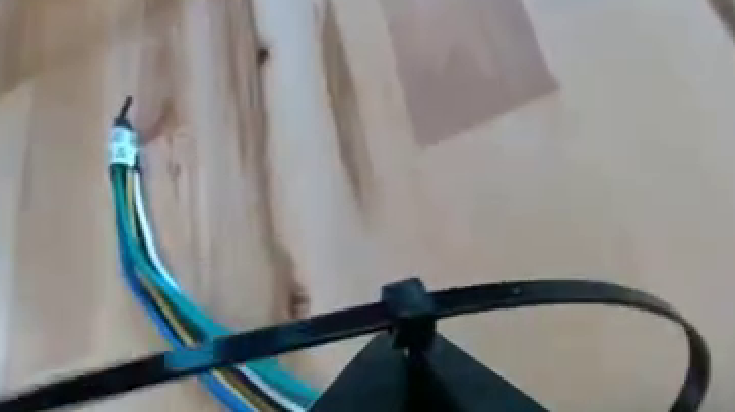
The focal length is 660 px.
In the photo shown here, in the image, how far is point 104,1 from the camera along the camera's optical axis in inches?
12.95

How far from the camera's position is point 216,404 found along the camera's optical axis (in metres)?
0.198

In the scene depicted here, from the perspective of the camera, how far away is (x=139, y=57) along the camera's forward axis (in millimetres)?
295

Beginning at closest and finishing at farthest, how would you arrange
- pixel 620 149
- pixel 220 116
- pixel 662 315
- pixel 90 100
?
pixel 662 315, pixel 620 149, pixel 220 116, pixel 90 100

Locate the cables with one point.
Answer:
[171,309]

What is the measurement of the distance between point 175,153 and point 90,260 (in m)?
0.054

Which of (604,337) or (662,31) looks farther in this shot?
(662,31)

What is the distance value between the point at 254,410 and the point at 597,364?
9.7 cm

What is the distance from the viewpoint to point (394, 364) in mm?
90

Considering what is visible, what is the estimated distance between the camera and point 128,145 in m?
0.271

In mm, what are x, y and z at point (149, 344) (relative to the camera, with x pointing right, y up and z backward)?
(-75, -47, -221)

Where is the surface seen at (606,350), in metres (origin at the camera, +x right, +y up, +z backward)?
(0.057, -0.034, -0.156)

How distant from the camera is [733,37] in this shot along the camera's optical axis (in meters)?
0.176

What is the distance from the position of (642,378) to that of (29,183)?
0.263 m

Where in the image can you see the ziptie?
(547, 299)

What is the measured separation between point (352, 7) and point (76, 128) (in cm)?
14.0

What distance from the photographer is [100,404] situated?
0.219 m

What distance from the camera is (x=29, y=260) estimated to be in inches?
10.60

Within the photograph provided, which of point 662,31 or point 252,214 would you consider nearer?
point 662,31
